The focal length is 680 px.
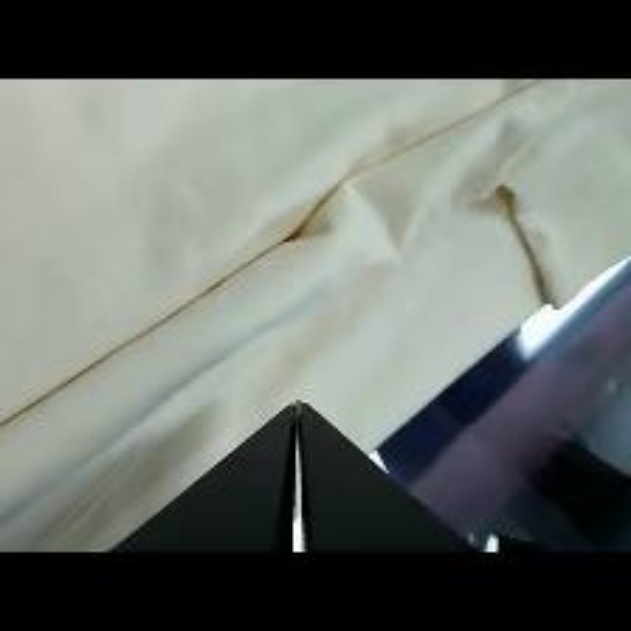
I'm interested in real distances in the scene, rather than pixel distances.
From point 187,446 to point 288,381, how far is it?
0.043 m

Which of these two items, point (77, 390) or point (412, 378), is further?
point (412, 378)

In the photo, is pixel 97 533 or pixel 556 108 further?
pixel 556 108

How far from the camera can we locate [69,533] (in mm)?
204

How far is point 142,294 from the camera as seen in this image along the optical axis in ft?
0.670

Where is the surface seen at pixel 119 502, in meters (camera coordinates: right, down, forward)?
(-0.054, 0.055, 0.211)

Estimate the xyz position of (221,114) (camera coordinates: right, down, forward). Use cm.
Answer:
(-2.3, -6.5, 20.8)

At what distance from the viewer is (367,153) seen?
9.65 inches

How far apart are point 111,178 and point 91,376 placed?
5.8cm

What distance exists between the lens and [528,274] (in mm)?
306

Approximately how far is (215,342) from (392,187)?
91 mm

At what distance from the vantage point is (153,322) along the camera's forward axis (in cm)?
20.8

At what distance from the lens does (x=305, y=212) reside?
0.771ft

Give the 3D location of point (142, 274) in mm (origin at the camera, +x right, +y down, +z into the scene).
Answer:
(-46, -16, 203)

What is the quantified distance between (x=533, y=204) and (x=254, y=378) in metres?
0.155

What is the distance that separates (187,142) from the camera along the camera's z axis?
8.02 inches

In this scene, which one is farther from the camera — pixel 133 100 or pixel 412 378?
pixel 412 378

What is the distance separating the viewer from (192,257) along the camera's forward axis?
0.693 feet

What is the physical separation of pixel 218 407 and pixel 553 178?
18.7cm

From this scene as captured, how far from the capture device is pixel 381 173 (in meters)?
0.251

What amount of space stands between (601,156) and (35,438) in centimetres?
27.8
